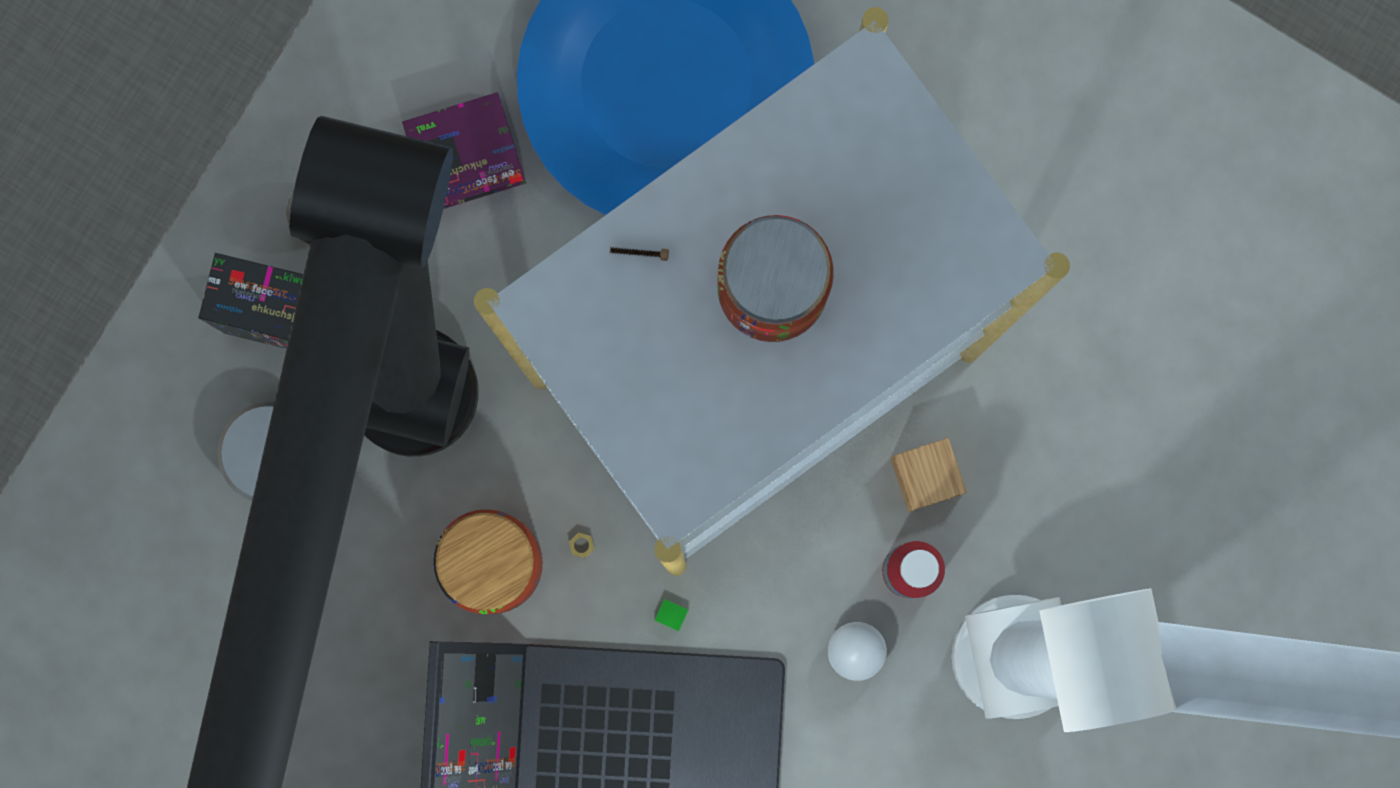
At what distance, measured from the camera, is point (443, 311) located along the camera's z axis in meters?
2.845

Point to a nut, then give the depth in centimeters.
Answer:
[574,540], 282.2 centimeters

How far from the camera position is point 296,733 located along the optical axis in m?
2.821

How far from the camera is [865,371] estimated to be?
2.129 metres

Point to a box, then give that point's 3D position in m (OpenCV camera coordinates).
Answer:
(473, 146), at (-0.190, -0.208, 2.827)

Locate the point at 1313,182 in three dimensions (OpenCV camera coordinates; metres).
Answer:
(0.520, -0.179, 2.851)

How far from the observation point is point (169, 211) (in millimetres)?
3670

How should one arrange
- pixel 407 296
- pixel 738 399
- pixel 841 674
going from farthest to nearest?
pixel 841 674 → pixel 407 296 → pixel 738 399

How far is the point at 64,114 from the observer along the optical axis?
12.064ft

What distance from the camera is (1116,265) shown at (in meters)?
2.847

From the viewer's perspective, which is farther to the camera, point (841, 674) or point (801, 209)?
point (841, 674)

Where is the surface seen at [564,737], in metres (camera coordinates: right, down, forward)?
(-0.113, 0.287, 2.808)

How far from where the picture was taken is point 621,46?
112.41 inches

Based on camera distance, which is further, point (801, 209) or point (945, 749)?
point (945, 749)

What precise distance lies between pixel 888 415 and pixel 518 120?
401mm

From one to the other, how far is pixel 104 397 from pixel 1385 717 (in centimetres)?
111.7

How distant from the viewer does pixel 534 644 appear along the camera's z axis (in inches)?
110.87

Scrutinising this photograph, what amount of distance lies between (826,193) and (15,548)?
0.990 meters

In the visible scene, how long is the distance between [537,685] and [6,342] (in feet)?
3.584
